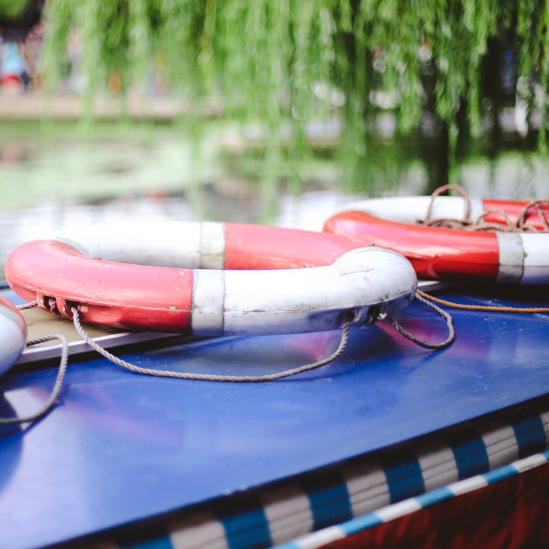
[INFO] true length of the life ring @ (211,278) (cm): 73.0
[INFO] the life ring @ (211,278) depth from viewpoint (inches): 60.5
